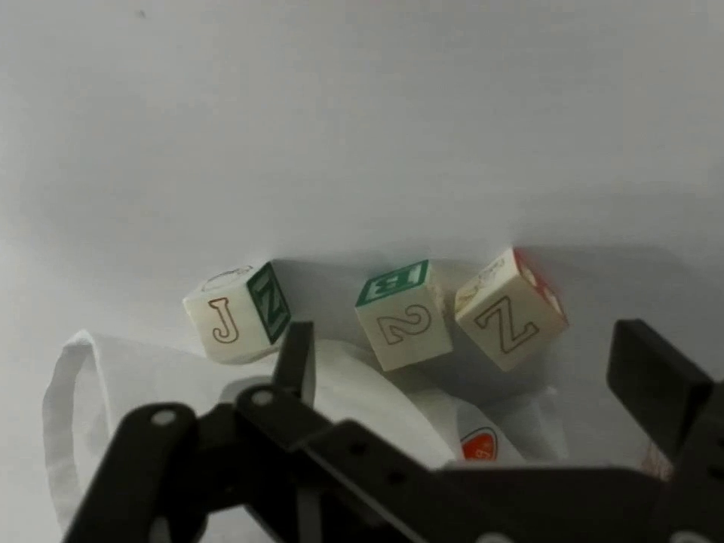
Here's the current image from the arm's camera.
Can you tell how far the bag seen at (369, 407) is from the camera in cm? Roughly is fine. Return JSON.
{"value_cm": 21}
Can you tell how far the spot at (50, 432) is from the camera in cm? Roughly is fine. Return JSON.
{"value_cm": 23}
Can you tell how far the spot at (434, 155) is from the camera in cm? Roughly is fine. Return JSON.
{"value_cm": 22}
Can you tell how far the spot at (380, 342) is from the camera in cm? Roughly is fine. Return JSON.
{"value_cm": 22}
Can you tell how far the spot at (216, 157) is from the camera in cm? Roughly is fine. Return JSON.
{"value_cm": 23}
